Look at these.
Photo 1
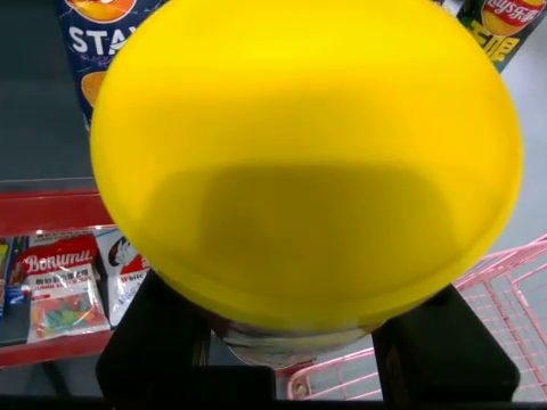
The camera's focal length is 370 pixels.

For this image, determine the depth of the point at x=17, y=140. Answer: 13.0 inches.
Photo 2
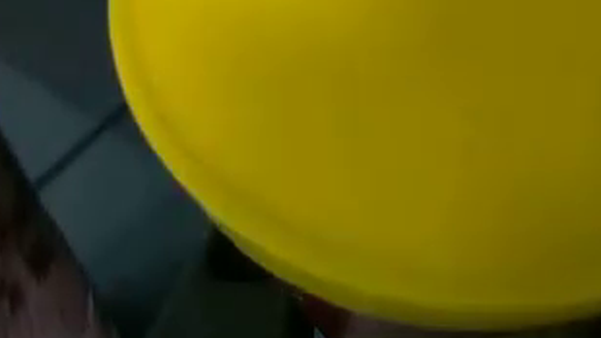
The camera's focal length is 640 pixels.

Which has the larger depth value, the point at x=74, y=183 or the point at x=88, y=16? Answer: The point at x=88, y=16.
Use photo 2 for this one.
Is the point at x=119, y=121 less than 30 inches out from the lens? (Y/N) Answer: Y.
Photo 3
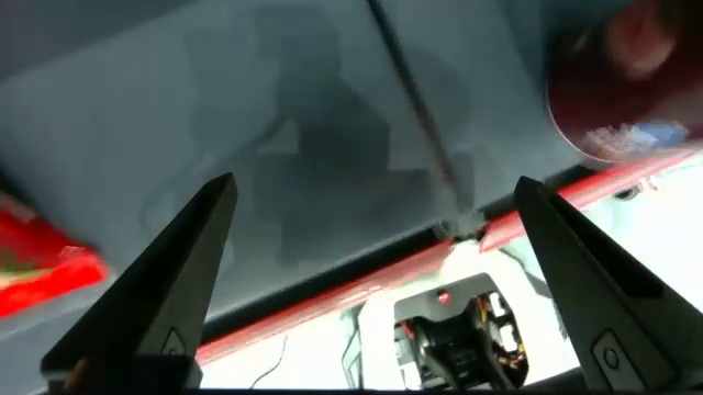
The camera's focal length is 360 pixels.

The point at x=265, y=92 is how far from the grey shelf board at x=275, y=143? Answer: 0.9 inches.
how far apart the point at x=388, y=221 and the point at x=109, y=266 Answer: 5.1 inches.
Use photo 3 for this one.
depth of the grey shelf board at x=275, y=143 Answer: 6.6 inches.
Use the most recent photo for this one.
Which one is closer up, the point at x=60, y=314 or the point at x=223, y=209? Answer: The point at x=223, y=209.
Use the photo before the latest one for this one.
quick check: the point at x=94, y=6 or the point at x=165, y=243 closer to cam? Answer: The point at x=165, y=243.
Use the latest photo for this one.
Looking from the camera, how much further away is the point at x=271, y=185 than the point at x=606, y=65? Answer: 1.4 inches.
